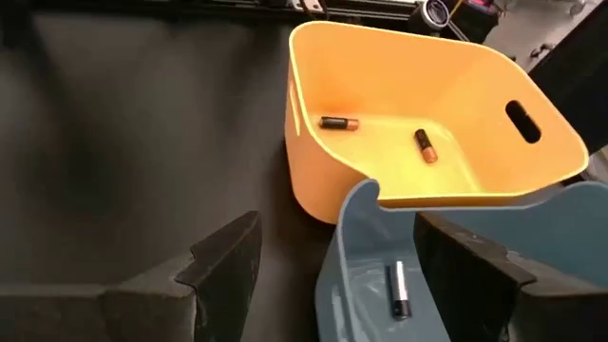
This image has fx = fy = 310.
The left/right gap between the gripper fingers and the blue bin seen at column 552, row 233 measures 0.227 m right.
Before approaching the yellow bin seen at column 402, row 81, the arm must first move 0.109 m right and 0.027 m up.
The gripper's remaining advance to be level with the blue bin seen at column 552, row 233 is 0.161 m.
The axial distance from the jaws to the yellow bin seen at column 402, row 81 is 0.309 m.
Per the wrist feed, pointing the jaws at the blue bin seen at column 552, row 233 needs a move down.
